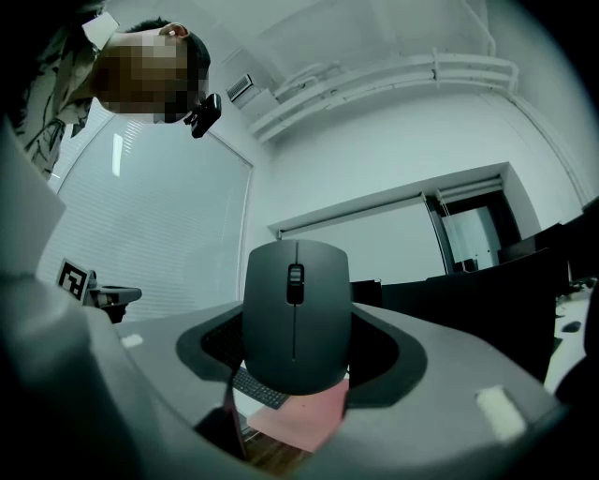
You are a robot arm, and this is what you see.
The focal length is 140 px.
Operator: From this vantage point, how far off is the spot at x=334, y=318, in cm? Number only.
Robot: 8
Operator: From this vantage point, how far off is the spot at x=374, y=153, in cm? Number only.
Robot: 95
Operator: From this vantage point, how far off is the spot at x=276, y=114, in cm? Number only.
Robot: 114
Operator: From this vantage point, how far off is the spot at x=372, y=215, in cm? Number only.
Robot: 98
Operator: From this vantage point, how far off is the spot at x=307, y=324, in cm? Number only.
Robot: 8
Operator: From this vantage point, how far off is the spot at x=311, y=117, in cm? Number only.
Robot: 150
